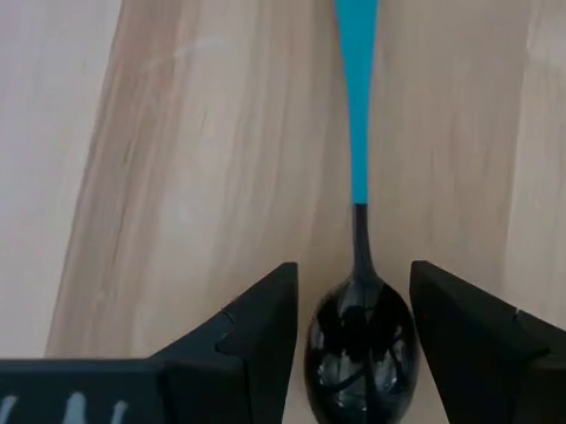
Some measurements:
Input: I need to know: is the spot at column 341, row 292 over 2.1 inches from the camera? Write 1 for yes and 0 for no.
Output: 1
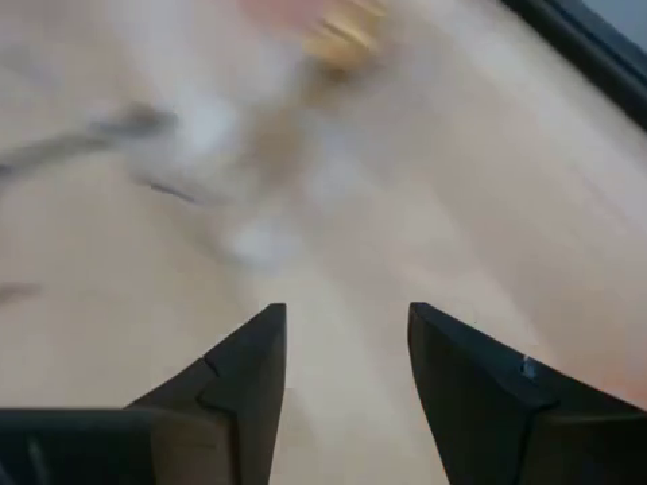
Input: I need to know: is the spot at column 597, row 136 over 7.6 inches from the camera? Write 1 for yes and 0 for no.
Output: 1
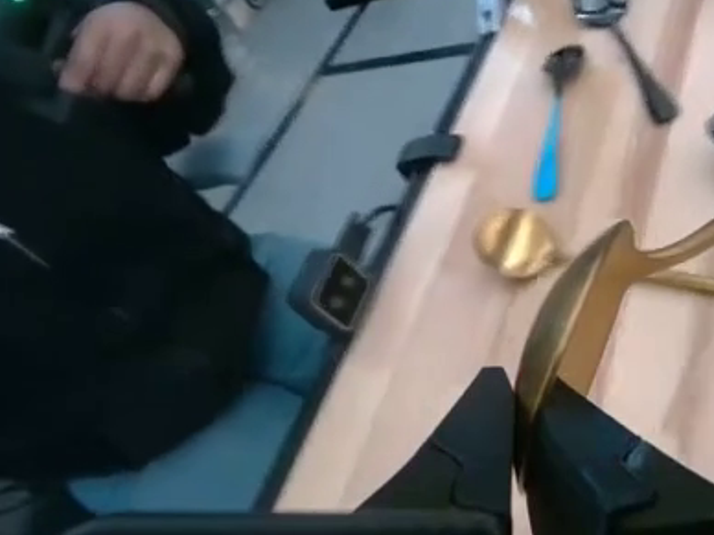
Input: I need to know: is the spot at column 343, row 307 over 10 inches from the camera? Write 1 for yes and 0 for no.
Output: 1
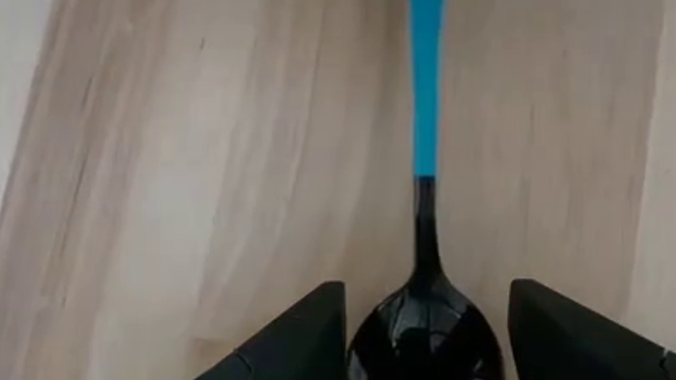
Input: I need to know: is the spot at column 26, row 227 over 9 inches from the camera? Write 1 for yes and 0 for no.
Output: 0
